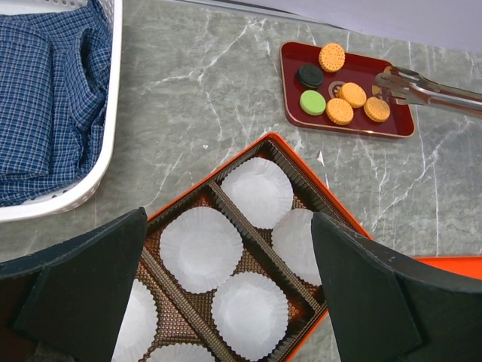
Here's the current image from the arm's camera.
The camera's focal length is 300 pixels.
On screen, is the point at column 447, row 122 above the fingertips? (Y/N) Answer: Y
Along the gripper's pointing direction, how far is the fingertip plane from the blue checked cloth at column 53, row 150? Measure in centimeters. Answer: around 15.5 centimetres
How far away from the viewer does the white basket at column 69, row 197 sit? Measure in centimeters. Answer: around 25.8 centimetres
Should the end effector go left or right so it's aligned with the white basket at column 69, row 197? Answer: left
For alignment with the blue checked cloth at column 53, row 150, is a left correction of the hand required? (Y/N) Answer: Y
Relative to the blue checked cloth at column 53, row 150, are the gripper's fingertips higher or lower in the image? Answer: lower
